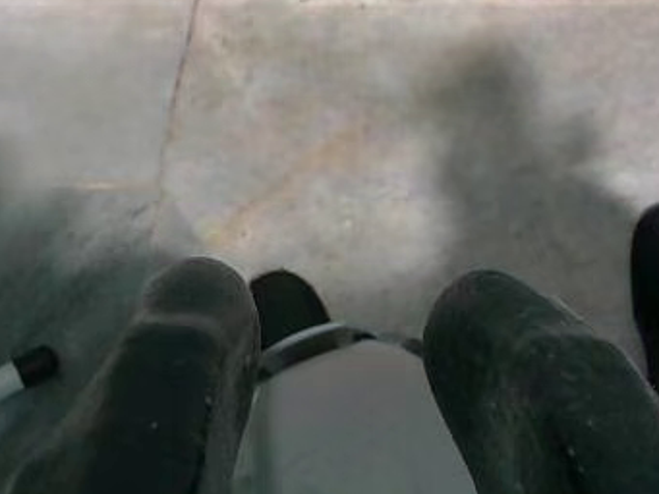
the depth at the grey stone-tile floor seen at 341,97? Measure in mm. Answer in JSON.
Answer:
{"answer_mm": 657}
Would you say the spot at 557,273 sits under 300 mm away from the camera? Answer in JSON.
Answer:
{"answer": false}
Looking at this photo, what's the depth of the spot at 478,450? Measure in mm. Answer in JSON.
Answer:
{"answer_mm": 88}
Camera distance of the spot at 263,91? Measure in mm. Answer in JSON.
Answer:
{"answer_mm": 650}
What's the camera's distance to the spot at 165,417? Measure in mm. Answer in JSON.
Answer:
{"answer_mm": 64}
